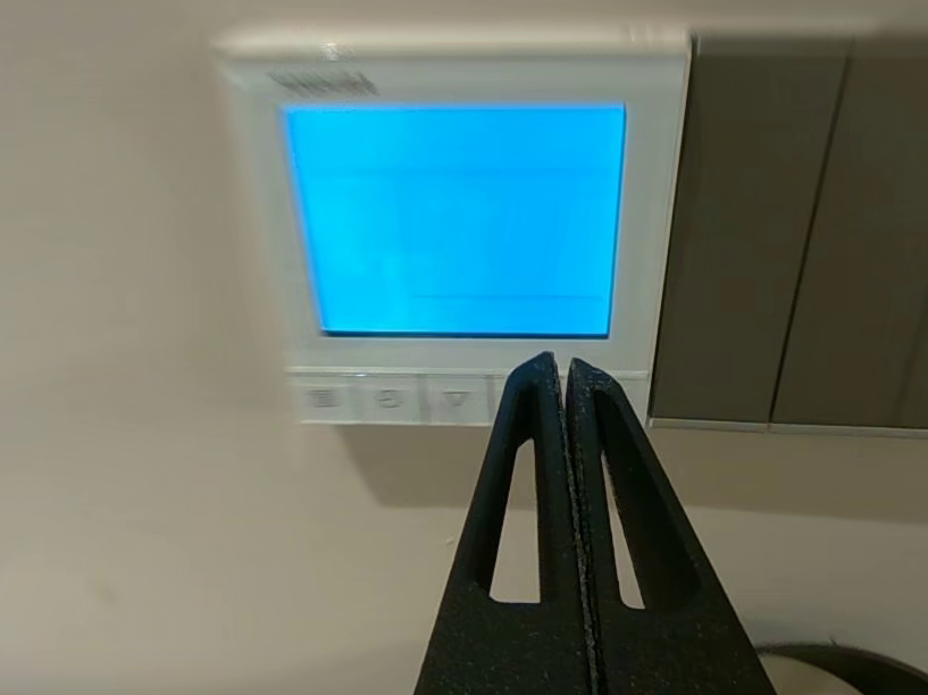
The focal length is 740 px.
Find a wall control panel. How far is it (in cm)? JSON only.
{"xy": [456, 72], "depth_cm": 13.5}
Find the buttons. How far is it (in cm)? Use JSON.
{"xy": [394, 396], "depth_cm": 18.0}
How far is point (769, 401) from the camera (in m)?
0.175
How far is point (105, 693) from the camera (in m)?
0.296
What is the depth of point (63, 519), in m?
0.236
